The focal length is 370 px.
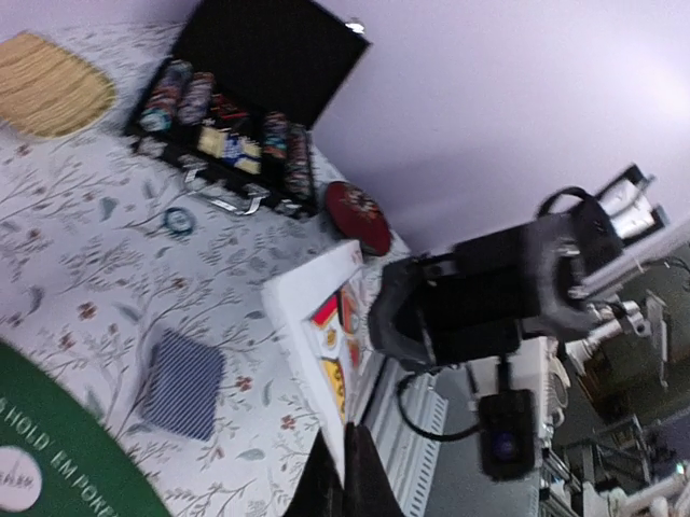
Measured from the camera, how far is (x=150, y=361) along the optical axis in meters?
0.290

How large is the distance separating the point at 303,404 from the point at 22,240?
33.4 cm

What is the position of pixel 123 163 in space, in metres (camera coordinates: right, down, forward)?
(-0.260, -0.108, 0.375)

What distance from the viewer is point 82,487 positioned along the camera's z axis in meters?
0.189

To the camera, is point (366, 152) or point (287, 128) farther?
point (366, 152)

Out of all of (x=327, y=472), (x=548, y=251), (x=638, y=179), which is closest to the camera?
(x=327, y=472)

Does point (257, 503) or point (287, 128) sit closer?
point (257, 503)

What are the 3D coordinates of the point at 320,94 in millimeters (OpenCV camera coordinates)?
(-38, -287, 618)

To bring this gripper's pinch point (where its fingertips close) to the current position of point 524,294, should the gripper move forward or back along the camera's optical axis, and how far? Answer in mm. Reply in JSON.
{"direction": "forward", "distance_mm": 94}

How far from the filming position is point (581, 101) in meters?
0.536

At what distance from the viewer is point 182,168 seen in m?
0.428

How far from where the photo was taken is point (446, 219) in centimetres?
73.3

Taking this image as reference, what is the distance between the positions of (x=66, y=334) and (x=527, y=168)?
743 millimetres

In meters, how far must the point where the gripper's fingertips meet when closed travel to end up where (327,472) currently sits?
0.025

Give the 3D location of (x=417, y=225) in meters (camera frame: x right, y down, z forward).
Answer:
(0.158, -0.059, 0.756)

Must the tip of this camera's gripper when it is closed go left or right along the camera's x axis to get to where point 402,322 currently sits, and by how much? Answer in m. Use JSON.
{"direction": "right", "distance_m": 0.035}

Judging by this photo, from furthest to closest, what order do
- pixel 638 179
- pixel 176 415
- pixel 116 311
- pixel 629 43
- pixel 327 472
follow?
pixel 629 43, pixel 638 179, pixel 116 311, pixel 176 415, pixel 327 472

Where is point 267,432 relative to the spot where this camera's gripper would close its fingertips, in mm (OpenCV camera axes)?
(-74, 126, 237)

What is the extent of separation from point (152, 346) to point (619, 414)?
504.1 cm

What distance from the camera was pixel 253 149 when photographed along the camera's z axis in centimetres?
51.5

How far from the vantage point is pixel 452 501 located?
43.3cm

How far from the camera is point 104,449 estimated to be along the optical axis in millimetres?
219

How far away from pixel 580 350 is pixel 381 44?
1246 millimetres

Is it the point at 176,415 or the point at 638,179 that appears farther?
the point at 638,179

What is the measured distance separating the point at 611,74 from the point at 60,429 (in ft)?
2.922

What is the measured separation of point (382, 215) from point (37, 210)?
1.874ft

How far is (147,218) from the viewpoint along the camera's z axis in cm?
36.5
